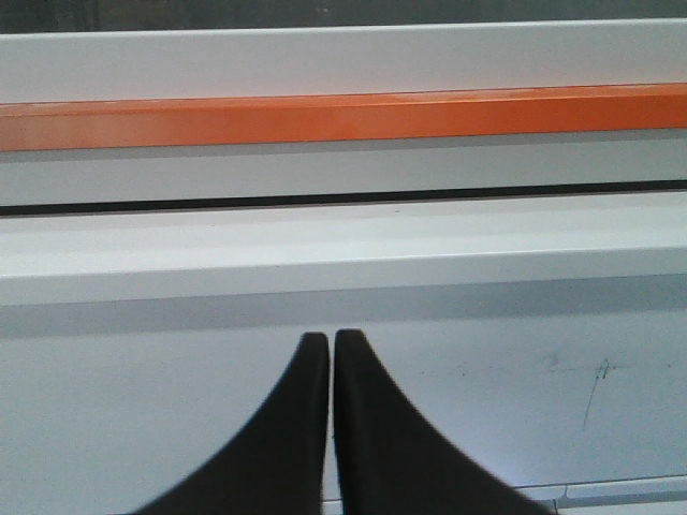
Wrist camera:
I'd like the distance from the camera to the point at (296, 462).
6.9 cm
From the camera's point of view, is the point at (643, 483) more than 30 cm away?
yes
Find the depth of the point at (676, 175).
34.9 cm
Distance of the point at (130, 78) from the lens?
30.4 cm
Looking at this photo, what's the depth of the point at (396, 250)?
29.9 cm
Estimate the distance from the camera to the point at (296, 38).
29.8 cm
